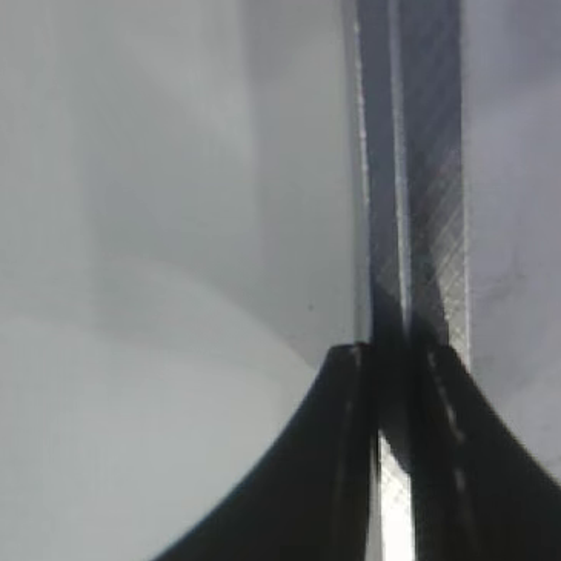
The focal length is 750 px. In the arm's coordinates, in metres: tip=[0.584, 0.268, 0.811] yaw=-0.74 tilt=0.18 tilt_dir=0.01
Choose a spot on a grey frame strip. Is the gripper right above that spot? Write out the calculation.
Grey frame strip: pixel (412, 105)
Going straight down, the gripper lands at: (386, 389)
Offset right in the picture ≈ 0.003 m
Offset up in the picture ≈ 0.049 m
Picture right, in the arm's axes = (cos(yaw), sin(yaw)) = (cos(-0.74), sin(-0.74)) = (0.738, -0.674)
Picture up, in the arm's axes = (-sin(yaw), cos(yaw)) = (0.674, 0.738)
Move = offset right × picture right + offset up × picture up = 0.003 × (0.738, -0.674) + 0.049 × (0.674, 0.738) = (0.035, 0.034) m
Target = tip + move = (0.584, 0.268) + (0.035, 0.034) = (0.619, 0.302) m
Length of the move = √(0.035² + 0.034²) = 0.049 m
Lined up (within 0.02 m)? 0.049 ≥ 0.02, so no
